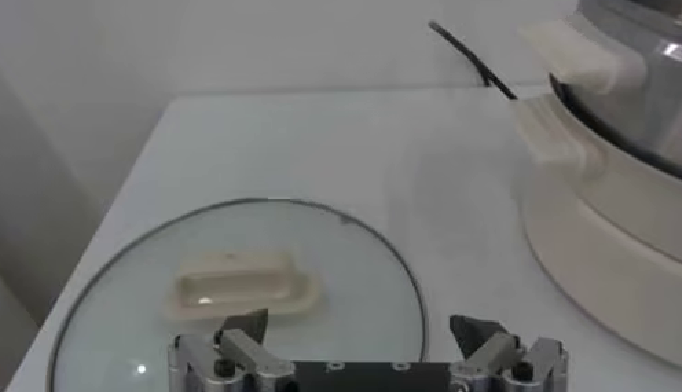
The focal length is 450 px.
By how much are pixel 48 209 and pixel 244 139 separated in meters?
0.426

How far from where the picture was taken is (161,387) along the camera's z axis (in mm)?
310

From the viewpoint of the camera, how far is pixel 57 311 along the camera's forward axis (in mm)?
360

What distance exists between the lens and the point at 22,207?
0.739 metres

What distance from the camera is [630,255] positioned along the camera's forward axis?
304 millimetres

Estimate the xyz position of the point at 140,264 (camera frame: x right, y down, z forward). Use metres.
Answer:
(-0.178, 0.061, 0.396)

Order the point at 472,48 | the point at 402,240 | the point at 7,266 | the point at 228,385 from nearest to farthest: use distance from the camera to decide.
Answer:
the point at 228,385
the point at 402,240
the point at 472,48
the point at 7,266

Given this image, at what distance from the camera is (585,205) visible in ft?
1.068

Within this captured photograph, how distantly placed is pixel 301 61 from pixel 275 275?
1.256 feet

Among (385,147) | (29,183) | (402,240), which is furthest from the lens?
(29,183)

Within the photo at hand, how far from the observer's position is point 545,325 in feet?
1.157

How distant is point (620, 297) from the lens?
1.052 feet

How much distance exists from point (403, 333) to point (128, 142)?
0.530 m

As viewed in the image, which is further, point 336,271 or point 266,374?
point 336,271

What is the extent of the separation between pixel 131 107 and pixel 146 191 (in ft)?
0.734

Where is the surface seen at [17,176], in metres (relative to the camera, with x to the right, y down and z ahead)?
(-0.511, -0.030, 0.703)

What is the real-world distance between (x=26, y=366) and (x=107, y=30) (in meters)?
0.428

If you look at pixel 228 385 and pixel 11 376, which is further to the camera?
pixel 11 376

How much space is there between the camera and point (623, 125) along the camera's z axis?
0.925 ft

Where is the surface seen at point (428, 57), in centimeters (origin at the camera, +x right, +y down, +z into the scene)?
(12.0, -19.0, 63.0)

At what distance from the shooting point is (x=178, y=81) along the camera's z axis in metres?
0.627

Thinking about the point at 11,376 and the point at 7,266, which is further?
the point at 7,266

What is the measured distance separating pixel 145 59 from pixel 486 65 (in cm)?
46.7
